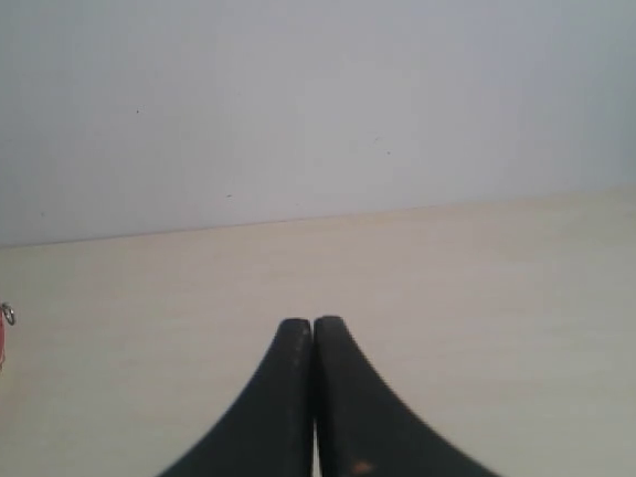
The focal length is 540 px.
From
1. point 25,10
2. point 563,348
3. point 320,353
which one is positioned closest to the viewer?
point 320,353

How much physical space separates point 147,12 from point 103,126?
144 millimetres

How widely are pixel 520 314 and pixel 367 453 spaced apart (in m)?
0.452

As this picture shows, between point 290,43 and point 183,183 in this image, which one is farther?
point 183,183

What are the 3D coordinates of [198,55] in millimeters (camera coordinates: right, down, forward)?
(-130, -198, 580)

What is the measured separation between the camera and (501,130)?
2.125ft

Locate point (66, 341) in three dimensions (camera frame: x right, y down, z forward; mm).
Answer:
(-232, 95, 506)

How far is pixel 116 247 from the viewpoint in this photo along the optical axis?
0.674m

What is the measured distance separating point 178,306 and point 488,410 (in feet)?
0.990

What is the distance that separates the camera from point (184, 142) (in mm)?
636

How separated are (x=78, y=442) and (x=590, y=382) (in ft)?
1.210

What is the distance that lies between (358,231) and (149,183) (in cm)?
26.3

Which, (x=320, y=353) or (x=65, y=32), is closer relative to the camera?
(x=320, y=353)

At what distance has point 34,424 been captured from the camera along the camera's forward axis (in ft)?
1.361

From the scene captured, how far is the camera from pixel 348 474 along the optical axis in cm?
6.6

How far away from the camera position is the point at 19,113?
607mm

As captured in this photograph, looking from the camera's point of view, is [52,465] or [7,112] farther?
[7,112]

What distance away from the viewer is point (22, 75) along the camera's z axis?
1.914 feet

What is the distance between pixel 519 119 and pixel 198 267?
409 millimetres

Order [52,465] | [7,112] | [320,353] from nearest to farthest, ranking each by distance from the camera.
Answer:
1. [320,353]
2. [52,465]
3. [7,112]

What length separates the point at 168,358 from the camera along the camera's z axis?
1.542 ft

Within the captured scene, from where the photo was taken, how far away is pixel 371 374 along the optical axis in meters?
0.093

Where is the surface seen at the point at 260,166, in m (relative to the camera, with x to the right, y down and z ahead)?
(-0.071, -0.088, 0.657)
